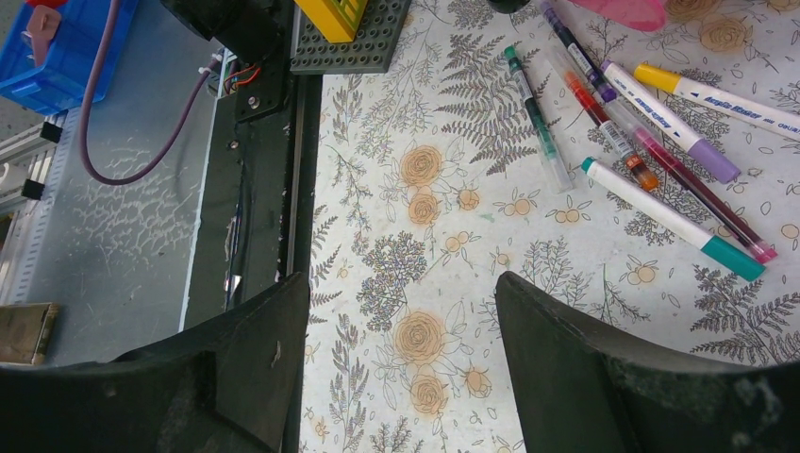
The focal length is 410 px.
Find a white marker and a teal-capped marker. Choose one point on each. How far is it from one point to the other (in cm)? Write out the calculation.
White marker: at (695, 145), depth ≈ 26.4 cm
Teal-capped marker: at (707, 241), depth ≈ 24.6 cm
Difference across the image ≈ 6.2 cm
Depth difference = 26.4 - 24.6 = 1.8 cm
Straight-line distance = √(difference across the image² + depth difference²) = √(6.2² + 1.8²) = 6.5 cm
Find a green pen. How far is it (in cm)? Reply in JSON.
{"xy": [548, 153], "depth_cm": 30.7}
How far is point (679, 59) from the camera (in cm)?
29.4
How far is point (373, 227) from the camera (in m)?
0.365
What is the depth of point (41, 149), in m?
0.702
